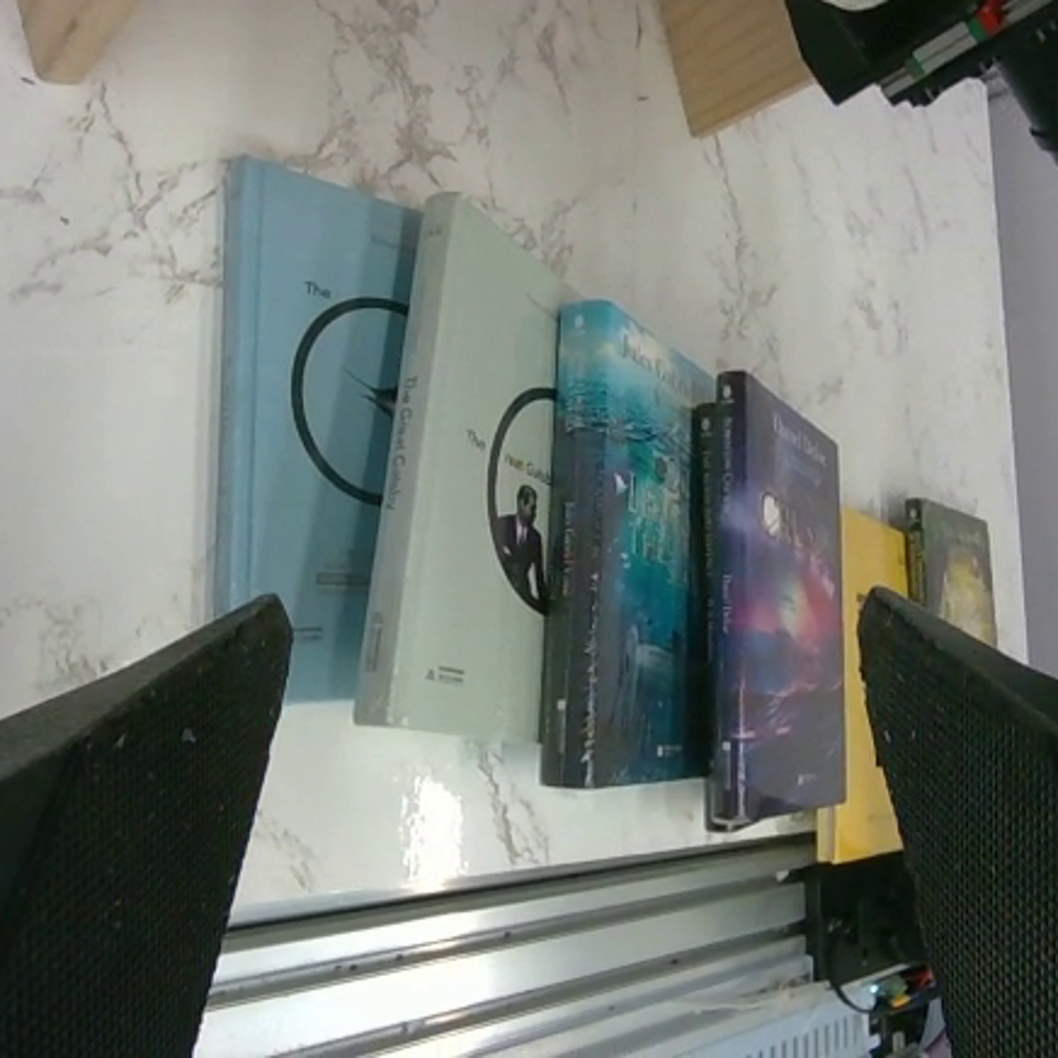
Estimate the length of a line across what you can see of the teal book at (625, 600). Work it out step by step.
True size ~ 21.4 cm
Opposite edges: (622, 786), (631, 320)
Apparent size = sqrt((631 - 622)**2 + (786 - 320)**2) = 466 px
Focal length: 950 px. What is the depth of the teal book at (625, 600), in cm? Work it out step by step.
Depth = focal length * true size / apparent size = 950 * 21.4 / 466 = 43.6 cm
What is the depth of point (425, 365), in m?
0.373
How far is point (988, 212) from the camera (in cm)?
92.8
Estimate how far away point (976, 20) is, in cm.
27.5
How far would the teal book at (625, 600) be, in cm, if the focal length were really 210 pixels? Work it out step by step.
Depth = focal length * true size / apparent size = 210 * 21.4 / 466 = 9.6 cm
